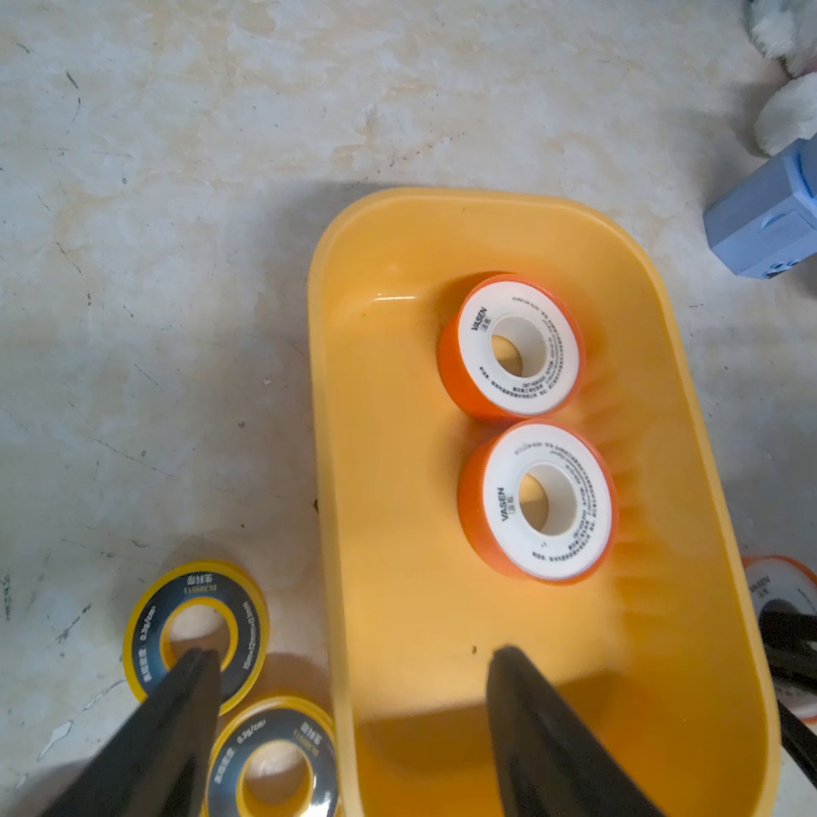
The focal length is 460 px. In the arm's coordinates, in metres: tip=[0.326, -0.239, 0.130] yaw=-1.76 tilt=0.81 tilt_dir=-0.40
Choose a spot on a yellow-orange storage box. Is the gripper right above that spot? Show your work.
Yellow-orange storage box: pixel (365, 395)
Where the gripper would land: (330, 635)
Offset right in the image ~ 0.023 m
Offset up in the image ~ 0.095 m
Image right, in the arm's axes = (cos(yaw), sin(yaw)) = (cos(-1.76), sin(-1.76)) = (-0.188, -0.982)
Image up, in the arm's axes = (-sin(yaw), cos(yaw)) = (0.982, -0.188)
Move = offset right * image right + offset up * image up = 0.023 * (-0.188, -0.982) + 0.095 * (0.982, -0.188) = (0.089, -0.040) m
Goal = tip + move = (0.326, -0.239) + (0.089, -0.040) = (0.415, -0.279) m
Distance to move = sqrt(0.089**2 + (-0.040)**2) = 0.098 m
Lined up (within 0.02 m)? 0.098 >= 0.02, so no
